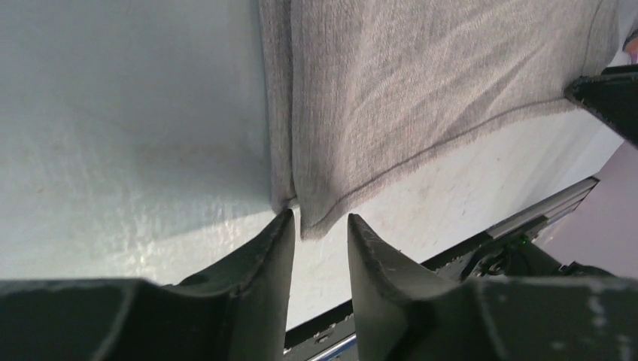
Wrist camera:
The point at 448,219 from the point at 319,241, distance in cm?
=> ~15.5 cm
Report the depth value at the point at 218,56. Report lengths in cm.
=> ~10.0 cm
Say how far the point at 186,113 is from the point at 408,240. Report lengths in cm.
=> ~21.5 cm
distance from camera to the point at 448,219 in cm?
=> ~29.5 cm
